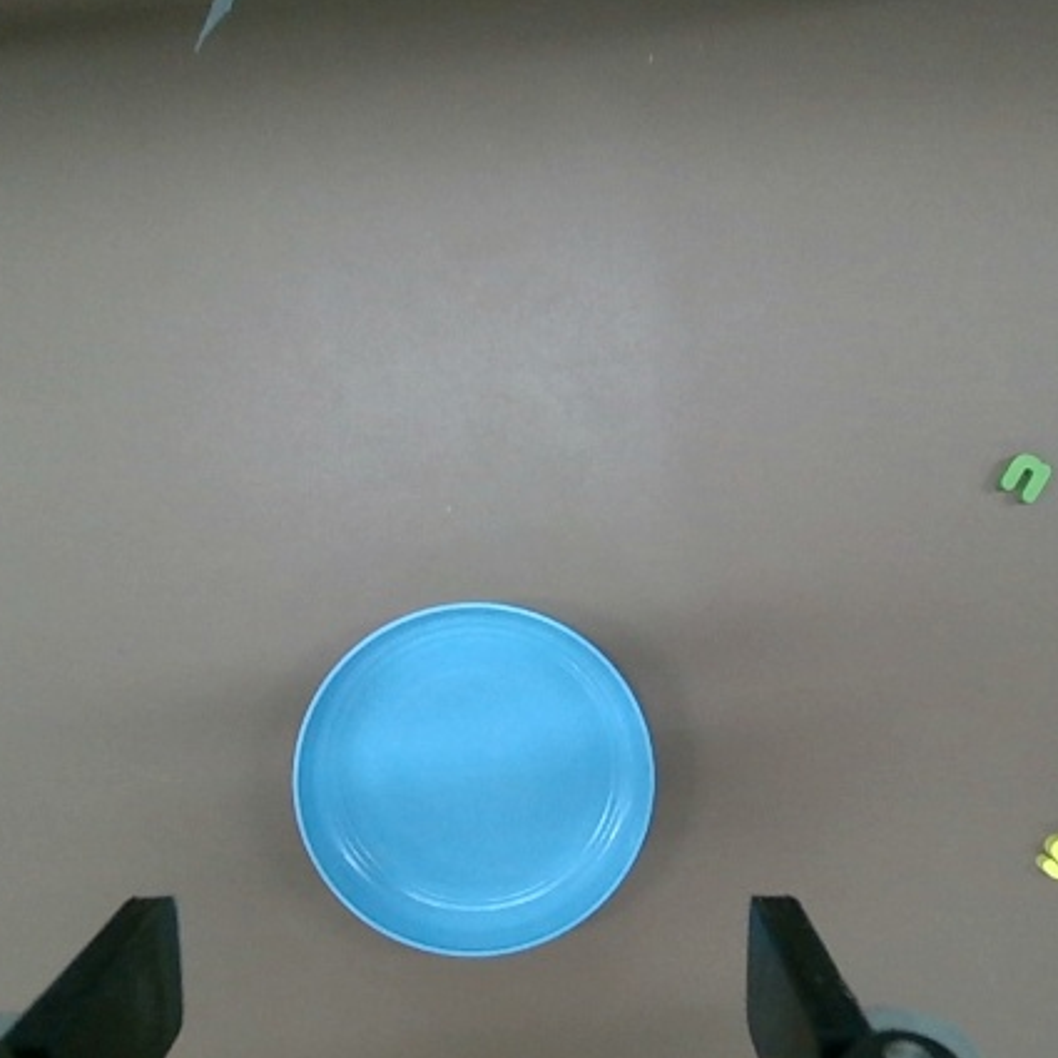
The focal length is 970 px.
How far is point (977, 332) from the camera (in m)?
0.55
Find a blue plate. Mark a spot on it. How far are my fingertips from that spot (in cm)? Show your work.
Where the fingertips would meet: pixel (467, 918), depth ≈ 16.4 cm
Blue plate: pixel (474, 760), depth ≈ 54.5 cm
Forward = object depth − fingertip depth = 54.5 − 16.4 = 38.1 cm
Right of the fingertips ≈ -2.0 cm
Down from the fingertips ≈ 5.4 cm
Straight-line distance = √(forward² + right² + down²) = √(38.1² + (-2.0)² + 5.4²) = 38.5 cm
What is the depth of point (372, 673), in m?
0.54
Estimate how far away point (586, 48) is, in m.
0.53
